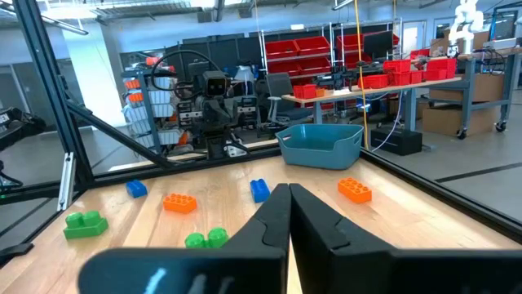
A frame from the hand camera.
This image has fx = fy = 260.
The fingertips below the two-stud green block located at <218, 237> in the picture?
No

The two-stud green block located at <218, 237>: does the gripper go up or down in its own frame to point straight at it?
Down

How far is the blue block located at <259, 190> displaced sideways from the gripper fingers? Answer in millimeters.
16 millimeters left

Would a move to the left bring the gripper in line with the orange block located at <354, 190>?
No

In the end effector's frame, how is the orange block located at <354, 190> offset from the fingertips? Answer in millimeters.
156 millimeters right, 184 millimeters down and 326 millimeters forward

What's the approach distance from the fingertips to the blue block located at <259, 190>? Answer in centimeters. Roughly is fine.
Around 36 centimeters

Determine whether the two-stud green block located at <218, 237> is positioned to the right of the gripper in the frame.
No

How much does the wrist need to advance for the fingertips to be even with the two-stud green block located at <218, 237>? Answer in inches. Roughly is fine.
Around 8 inches

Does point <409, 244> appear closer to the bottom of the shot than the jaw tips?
Yes

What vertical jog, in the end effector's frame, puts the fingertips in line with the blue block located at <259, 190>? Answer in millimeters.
204 millimeters down

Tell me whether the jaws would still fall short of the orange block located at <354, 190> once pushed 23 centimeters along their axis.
Yes

